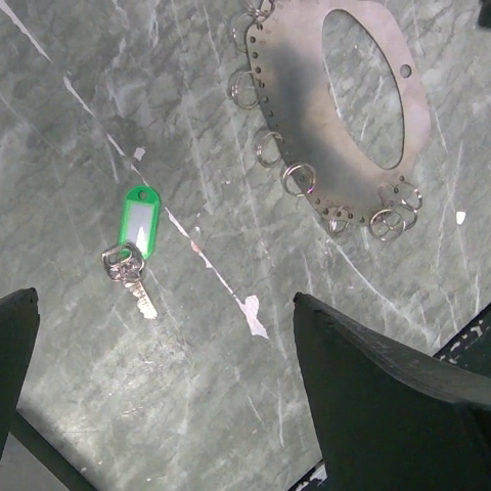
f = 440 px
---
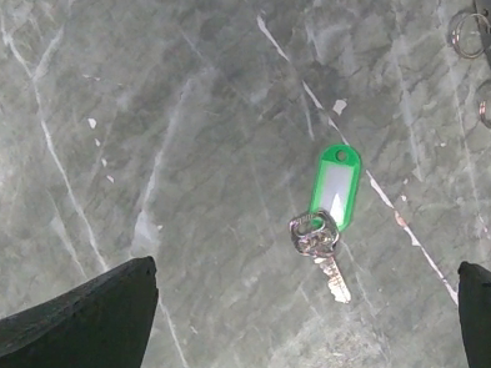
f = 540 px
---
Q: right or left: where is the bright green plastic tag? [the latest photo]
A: right
